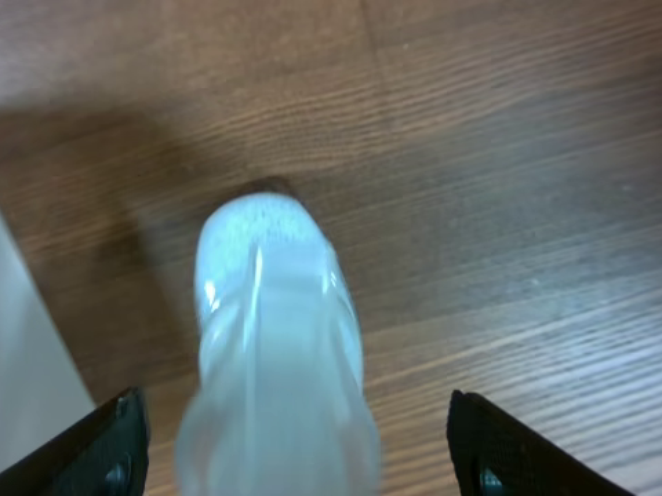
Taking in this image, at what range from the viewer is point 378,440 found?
25.7cm

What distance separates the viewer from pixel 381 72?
0.220 m

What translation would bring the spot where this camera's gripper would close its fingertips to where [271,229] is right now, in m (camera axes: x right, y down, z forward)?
(-0.025, -0.044, 0.125)

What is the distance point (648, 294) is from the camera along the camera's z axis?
0.257 meters

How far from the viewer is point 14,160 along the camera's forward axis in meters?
0.212

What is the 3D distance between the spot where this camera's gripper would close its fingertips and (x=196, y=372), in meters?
0.166

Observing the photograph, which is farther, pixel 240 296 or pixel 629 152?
pixel 629 152

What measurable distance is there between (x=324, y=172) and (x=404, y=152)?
4.2cm

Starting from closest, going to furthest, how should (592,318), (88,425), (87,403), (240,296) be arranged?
(88,425), (240,296), (87,403), (592,318)

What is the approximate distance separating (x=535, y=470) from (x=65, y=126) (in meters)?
0.234

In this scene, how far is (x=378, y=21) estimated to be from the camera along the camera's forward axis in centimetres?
21.5

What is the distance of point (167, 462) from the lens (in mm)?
251

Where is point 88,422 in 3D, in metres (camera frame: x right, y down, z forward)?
(-0.040, 0.029, 0.072)

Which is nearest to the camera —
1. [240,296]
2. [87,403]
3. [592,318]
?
[240,296]

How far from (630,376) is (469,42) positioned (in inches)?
8.32

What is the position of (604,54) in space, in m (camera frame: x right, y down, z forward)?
(0.137, -0.097, 0.229)

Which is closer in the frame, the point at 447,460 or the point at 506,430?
the point at 506,430

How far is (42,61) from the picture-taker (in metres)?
0.204

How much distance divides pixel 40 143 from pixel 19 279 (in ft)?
0.225

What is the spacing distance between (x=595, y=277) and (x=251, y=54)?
0.714 feet

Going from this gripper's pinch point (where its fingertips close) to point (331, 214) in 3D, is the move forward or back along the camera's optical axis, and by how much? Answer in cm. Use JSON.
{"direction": "forward", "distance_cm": 13.7}

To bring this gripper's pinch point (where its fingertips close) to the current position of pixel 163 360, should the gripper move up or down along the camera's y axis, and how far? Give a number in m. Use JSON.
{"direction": "down", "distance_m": 0.027}

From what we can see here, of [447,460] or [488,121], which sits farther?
[447,460]

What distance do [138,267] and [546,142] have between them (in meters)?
0.221

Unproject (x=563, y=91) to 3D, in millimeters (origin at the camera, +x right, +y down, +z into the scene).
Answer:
(118, -79, 230)

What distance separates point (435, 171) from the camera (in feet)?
0.763

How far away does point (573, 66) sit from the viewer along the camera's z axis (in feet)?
0.749
